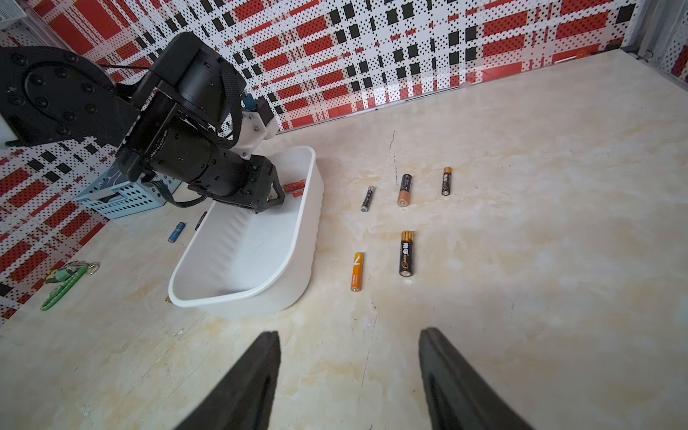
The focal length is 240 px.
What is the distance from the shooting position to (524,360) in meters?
0.183

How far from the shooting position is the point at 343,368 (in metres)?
0.219

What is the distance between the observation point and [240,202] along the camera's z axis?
313 mm

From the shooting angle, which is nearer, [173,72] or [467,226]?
[173,72]

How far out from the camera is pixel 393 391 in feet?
0.644

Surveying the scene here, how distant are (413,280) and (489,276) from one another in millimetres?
71

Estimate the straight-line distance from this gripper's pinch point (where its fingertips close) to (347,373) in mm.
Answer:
147

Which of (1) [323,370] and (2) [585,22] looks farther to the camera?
(2) [585,22]

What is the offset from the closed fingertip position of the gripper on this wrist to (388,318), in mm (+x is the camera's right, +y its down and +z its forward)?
(41, 47, 141)

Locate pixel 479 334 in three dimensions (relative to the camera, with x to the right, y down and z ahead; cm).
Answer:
(11.3, 9.6, 20.3)

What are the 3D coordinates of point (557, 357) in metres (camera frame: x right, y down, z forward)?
(0.157, 0.101, 0.178)

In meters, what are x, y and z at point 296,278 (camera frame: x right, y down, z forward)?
(-0.054, 0.068, 0.264)

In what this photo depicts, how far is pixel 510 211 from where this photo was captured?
26.9 centimetres

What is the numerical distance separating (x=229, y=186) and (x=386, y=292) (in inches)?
8.80

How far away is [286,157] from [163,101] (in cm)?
19.2

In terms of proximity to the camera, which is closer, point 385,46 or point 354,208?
point 354,208

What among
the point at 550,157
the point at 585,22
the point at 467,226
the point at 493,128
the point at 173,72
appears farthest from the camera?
the point at 585,22

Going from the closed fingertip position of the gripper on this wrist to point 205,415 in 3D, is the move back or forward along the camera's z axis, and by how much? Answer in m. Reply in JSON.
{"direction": "back", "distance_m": 0.038}

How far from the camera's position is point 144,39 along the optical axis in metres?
0.581

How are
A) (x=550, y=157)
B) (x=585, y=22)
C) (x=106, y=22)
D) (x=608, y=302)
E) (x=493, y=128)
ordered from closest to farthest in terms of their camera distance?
(x=608, y=302) → (x=550, y=157) → (x=493, y=128) → (x=585, y=22) → (x=106, y=22)

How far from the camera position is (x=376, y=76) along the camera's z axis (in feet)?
1.857

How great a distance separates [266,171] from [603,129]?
0.433 meters

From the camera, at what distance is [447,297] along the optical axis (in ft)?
0.756

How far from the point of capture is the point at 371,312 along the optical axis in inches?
9.63

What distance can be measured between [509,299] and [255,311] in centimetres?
24.9

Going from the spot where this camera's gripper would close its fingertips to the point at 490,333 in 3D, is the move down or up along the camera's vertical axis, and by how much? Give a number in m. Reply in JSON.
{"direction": "down", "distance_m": 0.044}

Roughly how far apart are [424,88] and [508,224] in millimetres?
411
